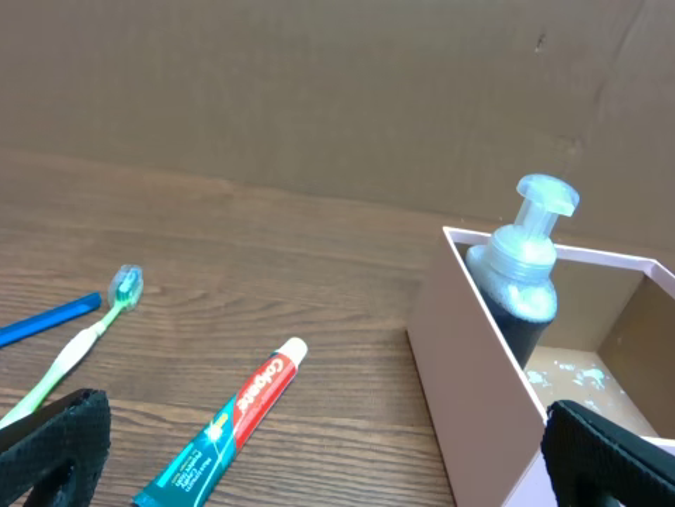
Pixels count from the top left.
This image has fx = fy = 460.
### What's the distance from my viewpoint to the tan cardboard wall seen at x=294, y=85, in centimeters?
53.5cm.

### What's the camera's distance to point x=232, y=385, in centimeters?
31.0cm.

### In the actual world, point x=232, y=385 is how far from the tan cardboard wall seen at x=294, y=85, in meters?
0.365m.

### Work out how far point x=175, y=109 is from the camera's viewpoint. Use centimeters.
54.1cm.

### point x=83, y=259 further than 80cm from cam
No.

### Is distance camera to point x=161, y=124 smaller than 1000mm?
Yes.

